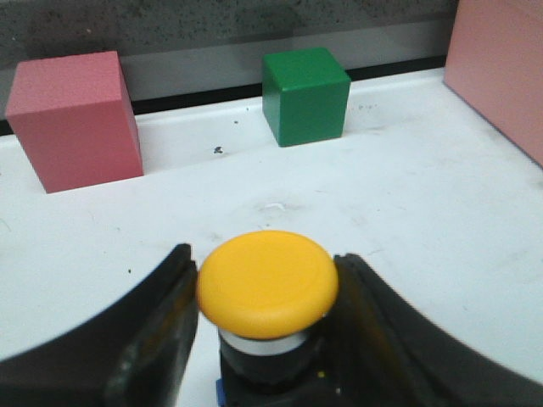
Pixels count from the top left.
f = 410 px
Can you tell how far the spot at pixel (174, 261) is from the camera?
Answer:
10.7 cm
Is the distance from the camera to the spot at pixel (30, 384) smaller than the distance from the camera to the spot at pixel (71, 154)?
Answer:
yes
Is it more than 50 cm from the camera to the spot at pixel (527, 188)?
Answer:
no
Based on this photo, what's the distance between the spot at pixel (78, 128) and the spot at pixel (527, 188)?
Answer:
28.0 cm
